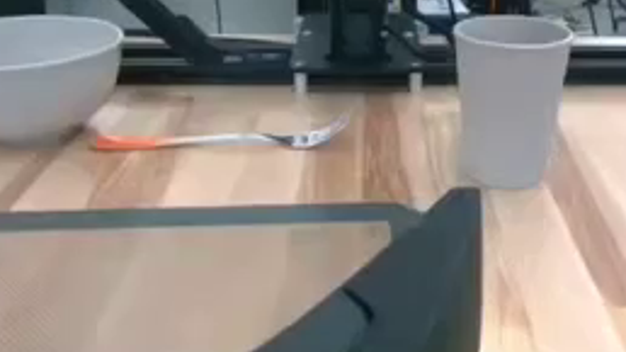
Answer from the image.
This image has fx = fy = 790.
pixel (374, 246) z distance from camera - 48.3 centimeters
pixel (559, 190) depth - 53.6 centimeters
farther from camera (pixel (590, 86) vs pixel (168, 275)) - Pixel (590, 86)
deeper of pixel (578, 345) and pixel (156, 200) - Pixel (156, 200)
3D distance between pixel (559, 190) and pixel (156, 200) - 27.2 centimeters
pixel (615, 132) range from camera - 62.7 centimeters
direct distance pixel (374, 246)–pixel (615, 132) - 26.8 centimeters
